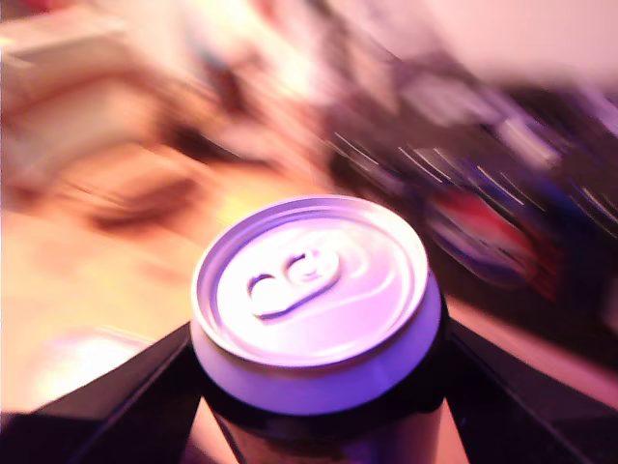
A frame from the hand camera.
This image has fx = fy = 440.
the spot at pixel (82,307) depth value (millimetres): 467
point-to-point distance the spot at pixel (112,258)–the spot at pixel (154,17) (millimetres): 441
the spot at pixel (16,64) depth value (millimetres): 647
